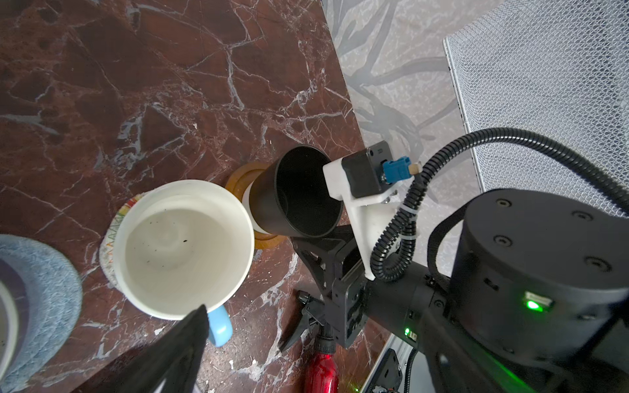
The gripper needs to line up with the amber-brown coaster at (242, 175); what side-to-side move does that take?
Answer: 8.8 centimeters left to line up with the amber-brown coaster at (242, 175).
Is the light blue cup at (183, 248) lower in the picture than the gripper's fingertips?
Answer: No.
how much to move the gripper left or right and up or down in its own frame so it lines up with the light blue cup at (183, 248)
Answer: The in-plane displacement from the gripper axis to the light blue cup at (183, 248) amounts to 13.1 centimeters left and 5.9 centimeters down.
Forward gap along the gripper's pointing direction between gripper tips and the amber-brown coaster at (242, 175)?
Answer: 20.5 centimeters in the pointing direction.
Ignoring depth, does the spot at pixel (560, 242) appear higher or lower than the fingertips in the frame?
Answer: In the frame, the spot at pixel (560, 242) appears higher than the fingertips.
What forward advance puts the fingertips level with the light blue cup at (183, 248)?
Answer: Around 12.1 centimeters to go.
